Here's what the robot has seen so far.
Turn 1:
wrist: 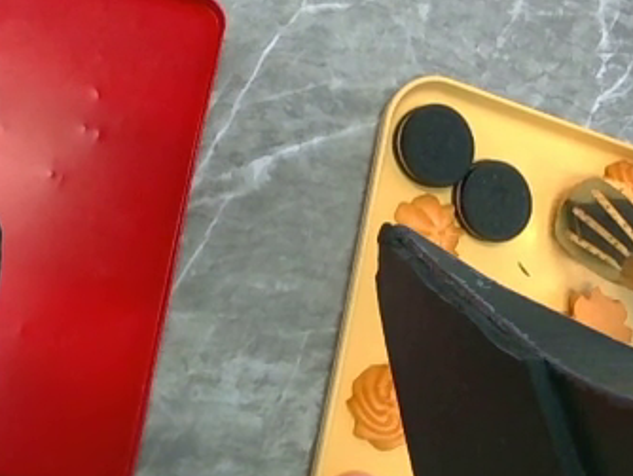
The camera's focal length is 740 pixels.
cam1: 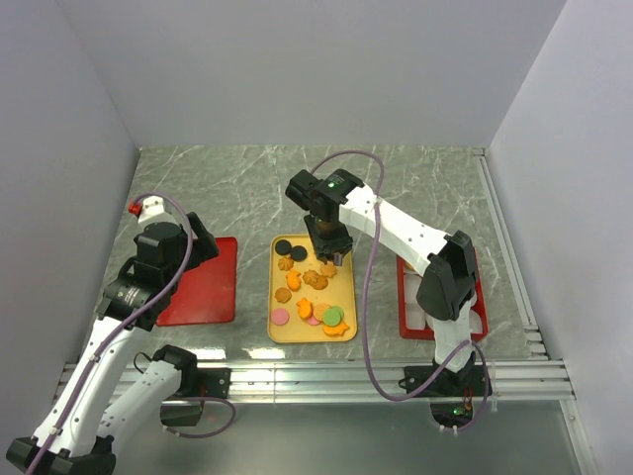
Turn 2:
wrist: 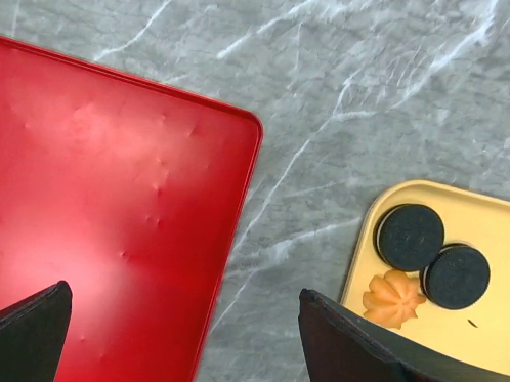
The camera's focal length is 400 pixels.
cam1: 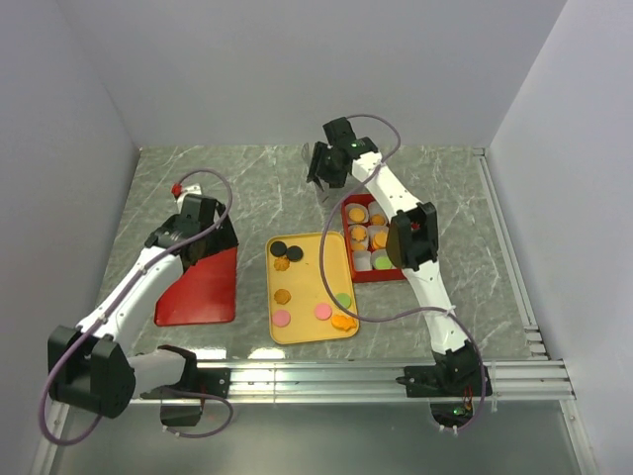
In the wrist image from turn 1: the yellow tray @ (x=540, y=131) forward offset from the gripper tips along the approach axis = 0.207 m
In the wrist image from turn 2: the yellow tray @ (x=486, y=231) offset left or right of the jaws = 0.209 m to the right
